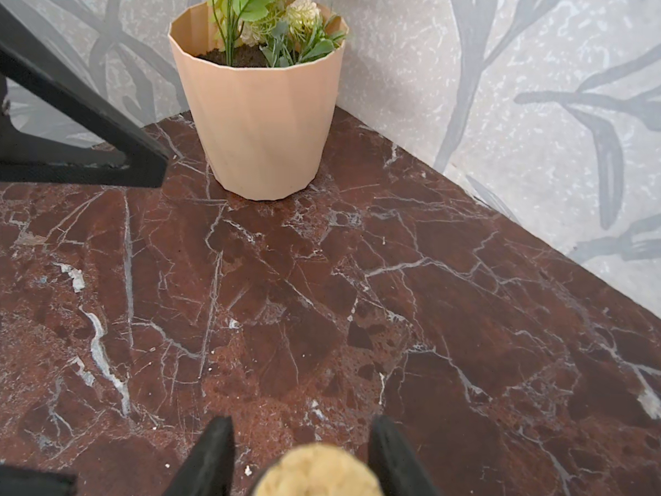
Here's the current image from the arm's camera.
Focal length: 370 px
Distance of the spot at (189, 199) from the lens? I'd estimate 48.1 centimeters.
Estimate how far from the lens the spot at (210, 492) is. Its depth is about 7.5 centimeters.
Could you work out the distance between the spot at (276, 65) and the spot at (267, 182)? That's roughly 12.9 centimeters.
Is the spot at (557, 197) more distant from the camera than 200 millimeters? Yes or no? Yes.
